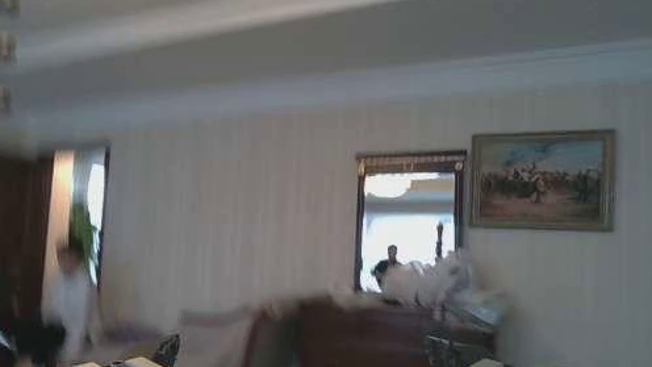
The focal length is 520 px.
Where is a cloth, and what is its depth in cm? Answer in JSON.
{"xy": [70, 303], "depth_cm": 378.7}
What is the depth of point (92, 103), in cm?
468.4
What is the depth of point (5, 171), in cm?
469.2
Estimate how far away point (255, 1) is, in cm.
294.3
